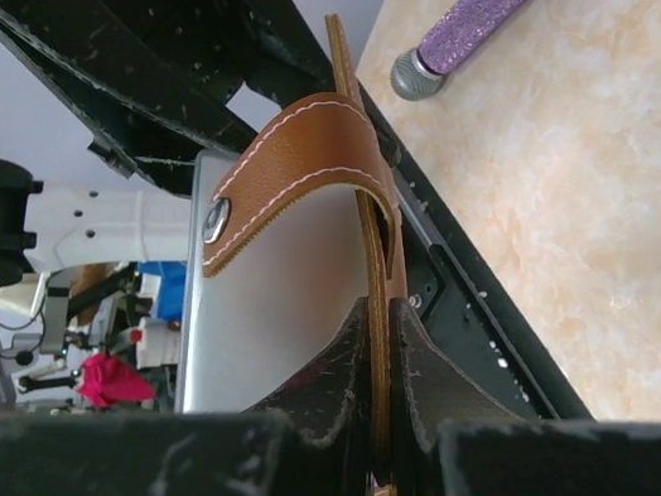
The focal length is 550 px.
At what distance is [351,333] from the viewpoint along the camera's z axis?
0.370 ft

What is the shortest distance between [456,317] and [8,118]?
585 millimetres

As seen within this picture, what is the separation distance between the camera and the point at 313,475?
1.81 inches

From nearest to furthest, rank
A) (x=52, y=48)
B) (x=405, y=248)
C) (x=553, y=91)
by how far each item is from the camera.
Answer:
(x=52, y=48)
(x=553, y=91)
(x=405, y=248)

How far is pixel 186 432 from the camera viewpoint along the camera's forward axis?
0.114 feet

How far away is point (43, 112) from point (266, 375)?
0.676m

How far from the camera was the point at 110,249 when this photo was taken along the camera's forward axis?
1.557 ft

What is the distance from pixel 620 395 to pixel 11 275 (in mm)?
461

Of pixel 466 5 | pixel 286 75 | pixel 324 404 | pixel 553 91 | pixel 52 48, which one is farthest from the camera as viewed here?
pixel 466 5

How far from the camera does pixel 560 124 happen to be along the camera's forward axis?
401mm

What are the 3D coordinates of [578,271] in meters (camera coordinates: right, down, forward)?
(0.180, 0.018, 0.378)

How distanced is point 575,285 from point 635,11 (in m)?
0.196

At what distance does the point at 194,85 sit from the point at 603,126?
308 mm

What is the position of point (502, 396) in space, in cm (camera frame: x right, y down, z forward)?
(14.2, 12.3, 43.9)

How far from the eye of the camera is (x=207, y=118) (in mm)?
171

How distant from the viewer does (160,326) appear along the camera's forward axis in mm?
1029

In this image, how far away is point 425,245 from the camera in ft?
1.789

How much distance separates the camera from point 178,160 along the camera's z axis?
201 mm

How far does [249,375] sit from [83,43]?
0.099 metres

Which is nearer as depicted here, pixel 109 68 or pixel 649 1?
pixel 109 68

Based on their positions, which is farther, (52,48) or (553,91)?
(553,91)

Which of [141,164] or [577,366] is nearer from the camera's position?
[141,164]

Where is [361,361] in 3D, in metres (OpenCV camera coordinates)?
(0.006, 0.021, 0.100)
